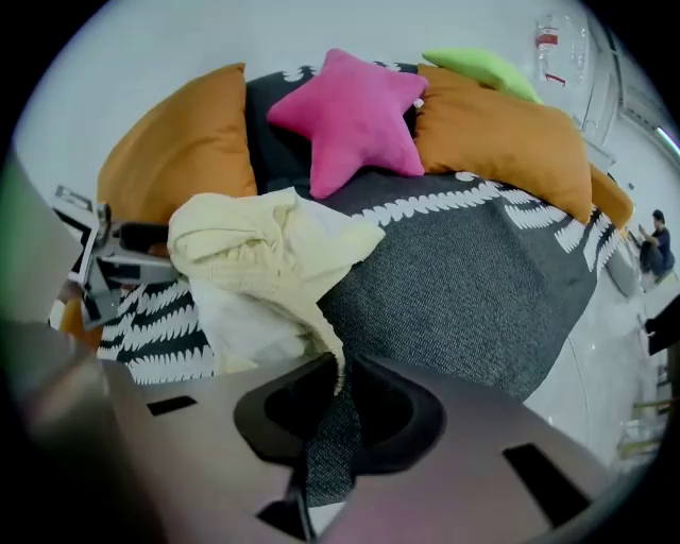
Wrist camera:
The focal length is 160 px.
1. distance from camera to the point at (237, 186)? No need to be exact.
27 cm
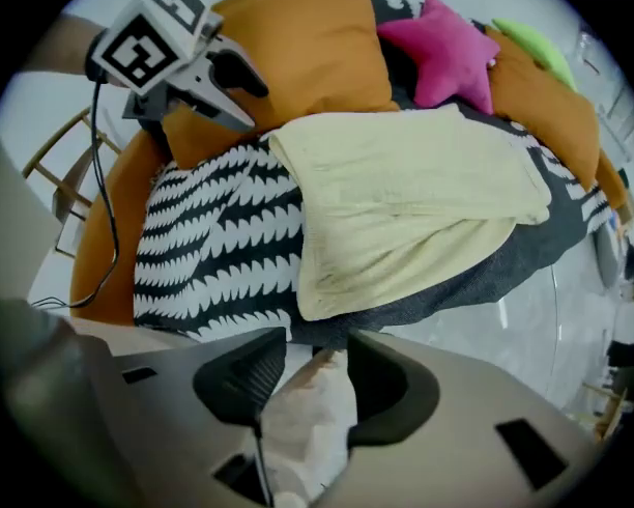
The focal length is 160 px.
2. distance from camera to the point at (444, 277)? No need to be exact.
15 cm
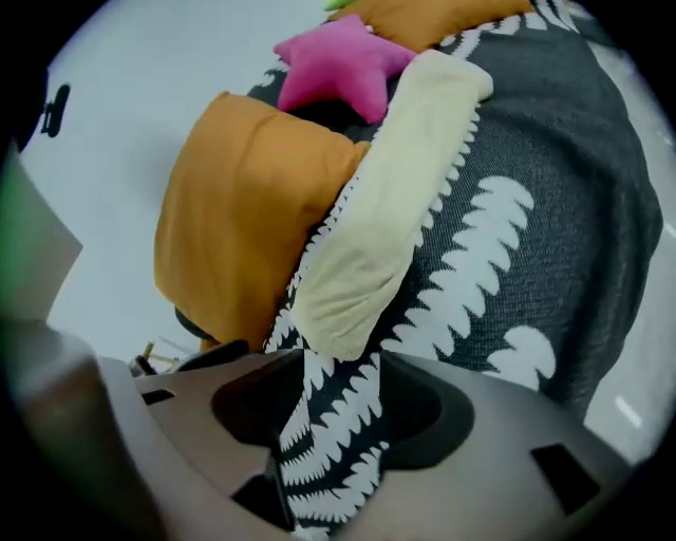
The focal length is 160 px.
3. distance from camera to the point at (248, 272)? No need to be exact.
25 cm
